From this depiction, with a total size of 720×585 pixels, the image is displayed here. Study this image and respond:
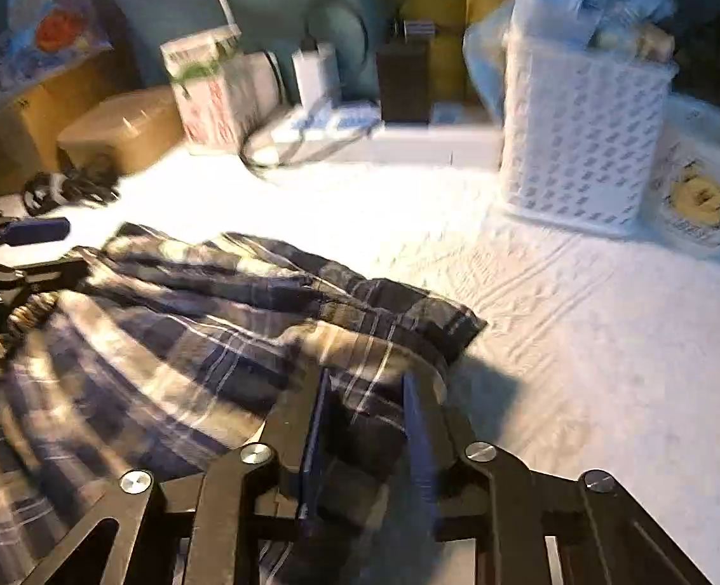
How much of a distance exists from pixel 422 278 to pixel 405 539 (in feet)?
0.435

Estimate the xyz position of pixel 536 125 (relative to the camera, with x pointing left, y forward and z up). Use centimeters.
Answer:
(-9.5, 18.4, 9.0)

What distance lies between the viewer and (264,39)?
0.983 feet

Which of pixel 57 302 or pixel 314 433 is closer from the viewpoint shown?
pixel 314 433

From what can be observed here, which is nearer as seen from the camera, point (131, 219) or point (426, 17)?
point (426, 17)

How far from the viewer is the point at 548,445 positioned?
0.139 meters

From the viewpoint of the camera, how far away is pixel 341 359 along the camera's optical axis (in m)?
0.121

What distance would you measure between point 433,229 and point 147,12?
0.390 meters

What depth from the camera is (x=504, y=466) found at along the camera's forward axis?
0.234 ft

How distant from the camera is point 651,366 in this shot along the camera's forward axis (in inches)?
5.86

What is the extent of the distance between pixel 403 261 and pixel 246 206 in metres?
0.131

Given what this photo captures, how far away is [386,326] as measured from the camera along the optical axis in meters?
0.126

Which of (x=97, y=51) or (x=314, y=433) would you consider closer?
(x=314, y=433)

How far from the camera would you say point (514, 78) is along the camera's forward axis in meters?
0.175

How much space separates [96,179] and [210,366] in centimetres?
32.3

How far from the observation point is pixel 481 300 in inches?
7.66

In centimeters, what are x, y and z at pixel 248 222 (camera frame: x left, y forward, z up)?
(7.8, 26.4, 4.8)

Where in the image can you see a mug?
(713, 188)
